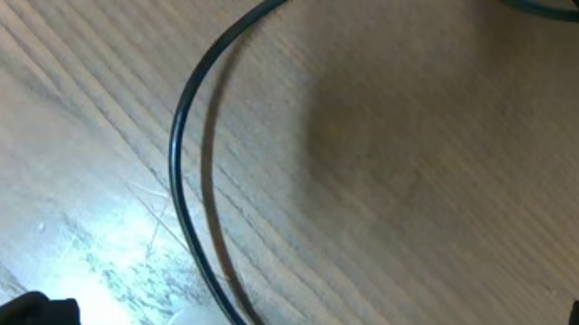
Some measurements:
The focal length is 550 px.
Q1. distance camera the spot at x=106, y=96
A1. 9.1 in.

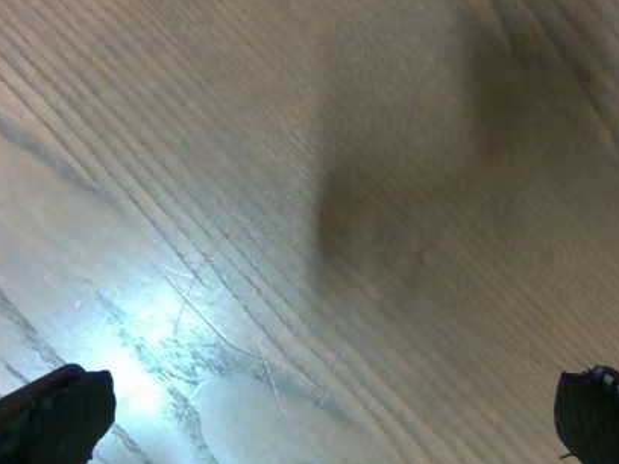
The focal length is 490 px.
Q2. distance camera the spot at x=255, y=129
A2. 9.1 in.

